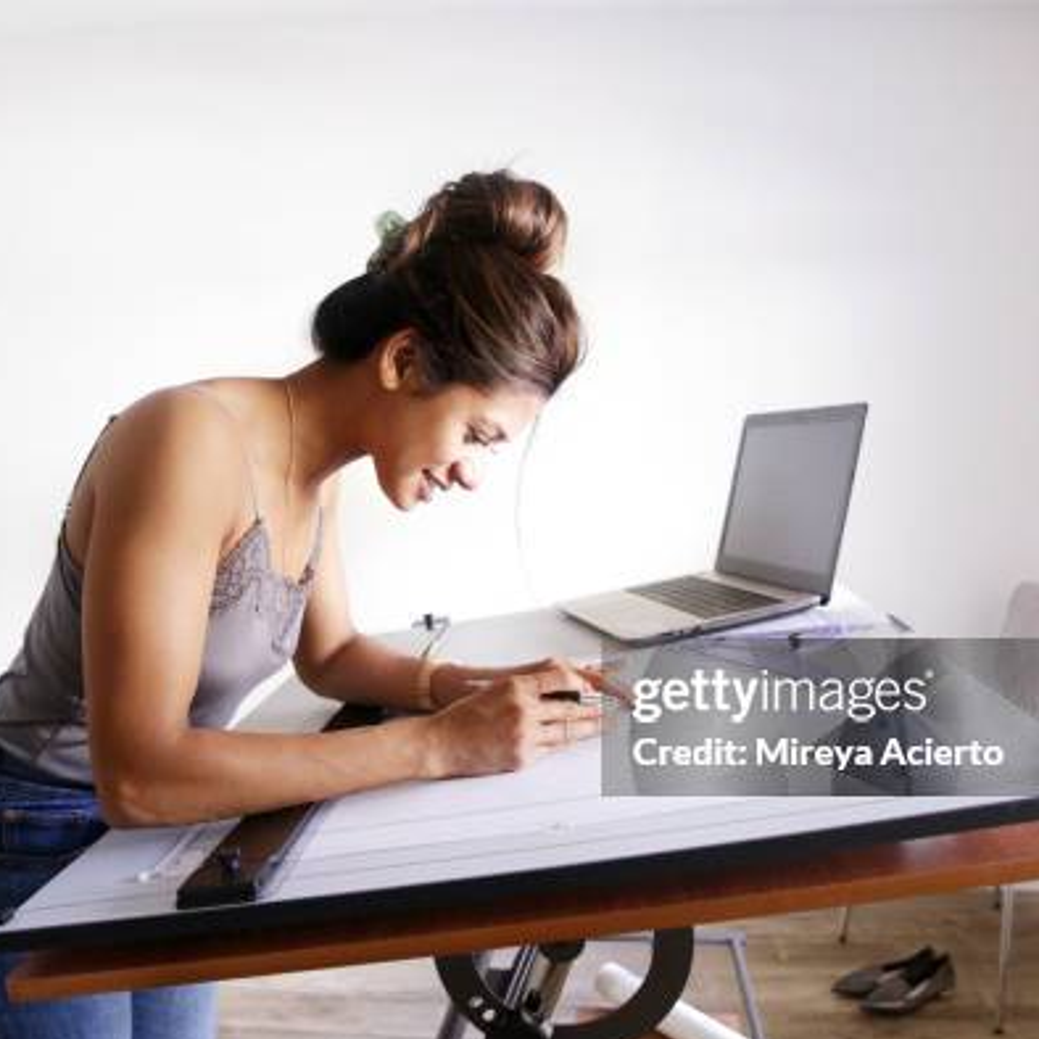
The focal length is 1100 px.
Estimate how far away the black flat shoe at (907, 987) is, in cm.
223.4
